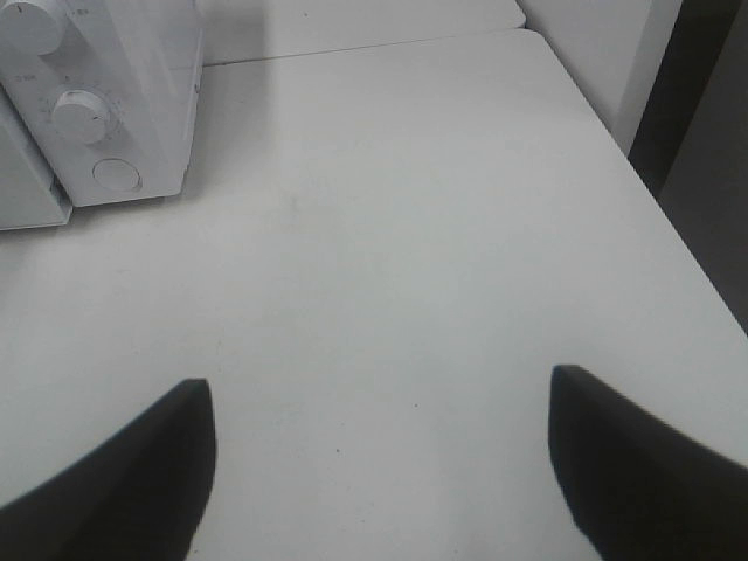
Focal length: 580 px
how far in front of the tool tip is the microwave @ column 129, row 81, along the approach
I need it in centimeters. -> around 35.7 centimeters
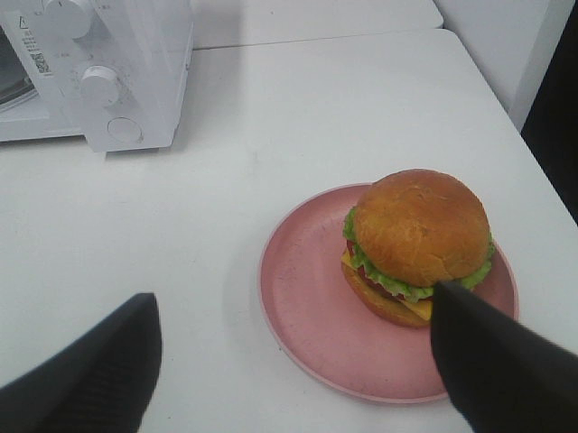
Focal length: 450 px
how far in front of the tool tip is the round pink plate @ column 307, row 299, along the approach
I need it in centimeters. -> around 24.0 centimeters
